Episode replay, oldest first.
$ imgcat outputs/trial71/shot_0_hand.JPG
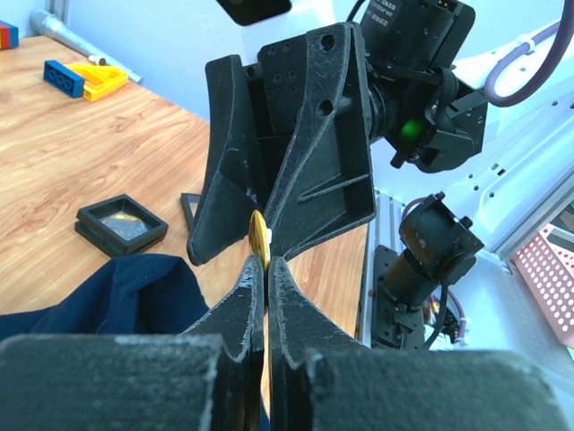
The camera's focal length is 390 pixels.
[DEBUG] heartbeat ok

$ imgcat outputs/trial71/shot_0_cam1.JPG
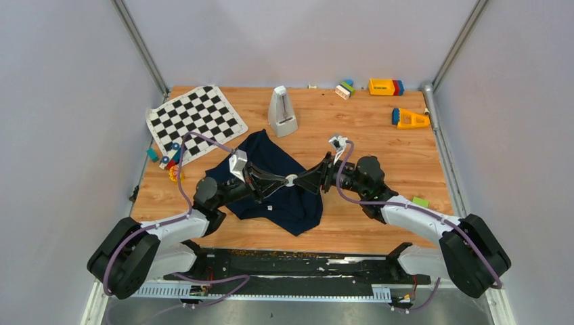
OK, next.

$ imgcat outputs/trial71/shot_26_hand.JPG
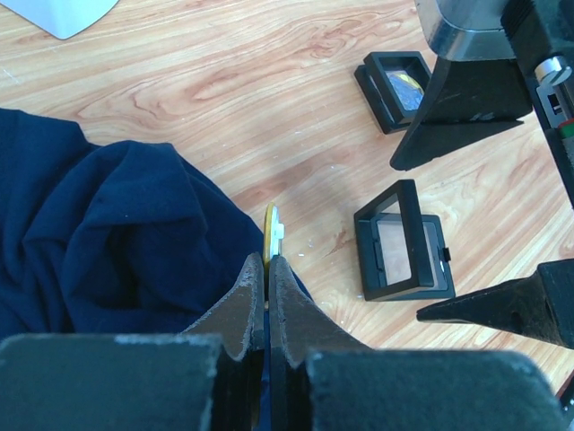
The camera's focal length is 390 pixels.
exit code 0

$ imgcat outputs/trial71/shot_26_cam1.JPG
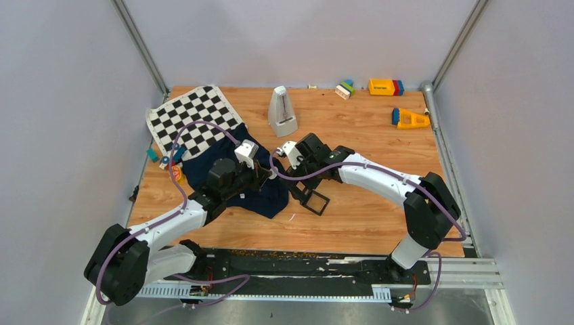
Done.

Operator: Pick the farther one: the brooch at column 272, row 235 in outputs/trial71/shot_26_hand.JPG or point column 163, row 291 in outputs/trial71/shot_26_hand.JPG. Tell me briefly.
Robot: It's point column 163, row 291 in outputs/trial71/shot_26_hand.JPG.
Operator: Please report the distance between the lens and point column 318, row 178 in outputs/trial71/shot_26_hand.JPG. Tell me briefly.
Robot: Depth: 12.4 in.
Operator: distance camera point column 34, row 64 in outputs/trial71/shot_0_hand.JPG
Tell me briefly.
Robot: It's about 24.5 in away.
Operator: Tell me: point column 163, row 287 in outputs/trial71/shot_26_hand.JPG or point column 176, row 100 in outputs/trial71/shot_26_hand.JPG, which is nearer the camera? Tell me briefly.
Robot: Point column 163, row 287 in outputs/trial71/shot_26_hand.JPG is the nearer one.
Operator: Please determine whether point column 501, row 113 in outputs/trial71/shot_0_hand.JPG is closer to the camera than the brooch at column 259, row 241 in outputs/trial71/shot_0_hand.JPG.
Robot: Nope
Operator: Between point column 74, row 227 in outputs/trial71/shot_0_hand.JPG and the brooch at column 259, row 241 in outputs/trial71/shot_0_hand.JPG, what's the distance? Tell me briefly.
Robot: Straight line: 12.7 in.
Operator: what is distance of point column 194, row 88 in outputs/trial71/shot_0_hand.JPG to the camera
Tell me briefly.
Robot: Estimated at 30.3 in.
